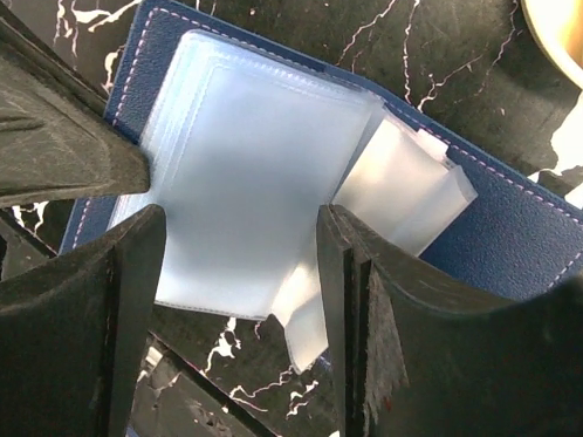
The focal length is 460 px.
Which direction and how far sideways to align the fingertips with the blue cover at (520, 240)? No need to be exact. Write numbers in words.
=> Right three inches.
For this image, determine the depth of the blue cover. No need to be exact. Write numbers in words.
=> Five inches.
